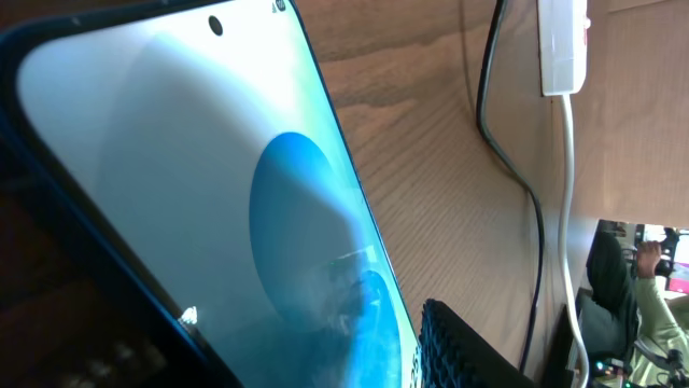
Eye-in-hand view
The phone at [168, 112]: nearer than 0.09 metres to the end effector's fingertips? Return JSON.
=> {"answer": true}
